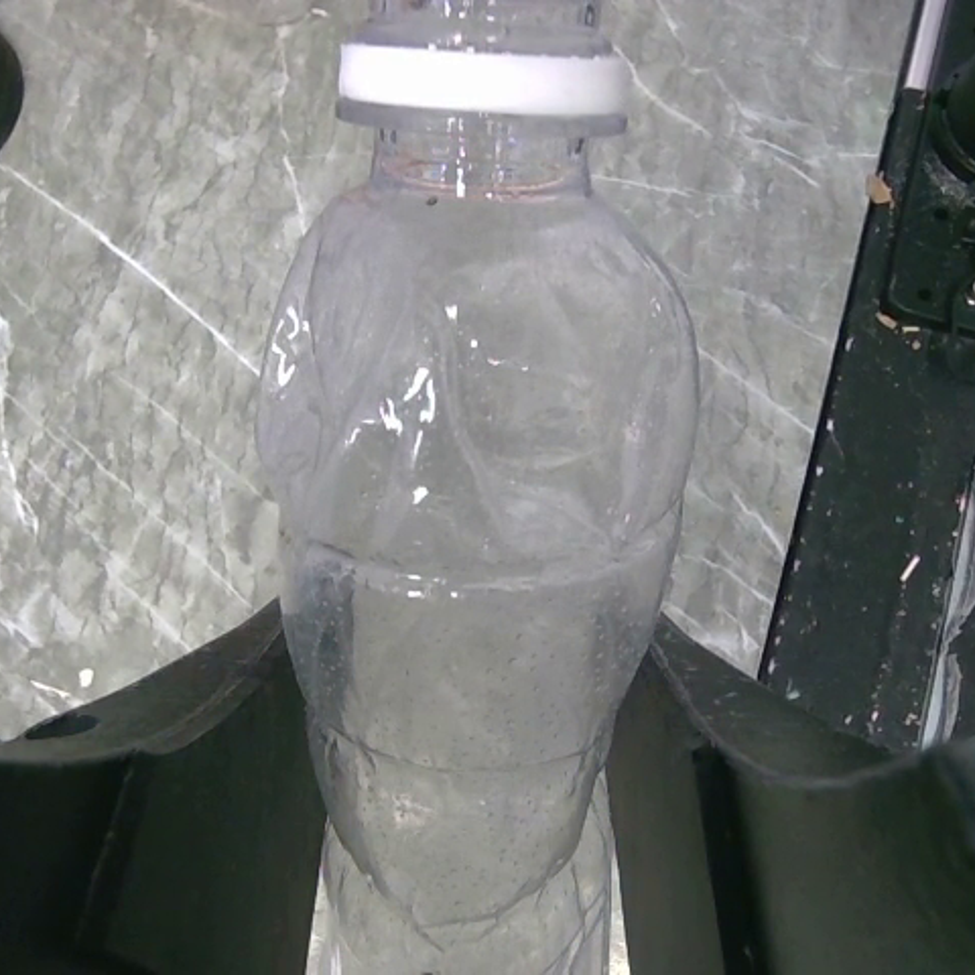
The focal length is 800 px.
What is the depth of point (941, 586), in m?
0.314
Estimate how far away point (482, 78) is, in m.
0.076
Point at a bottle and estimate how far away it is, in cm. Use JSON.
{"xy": [476, 425], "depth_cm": 7.9}
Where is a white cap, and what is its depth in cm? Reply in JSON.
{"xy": [543, 86], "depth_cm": 7.8}
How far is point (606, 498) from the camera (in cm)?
8.3
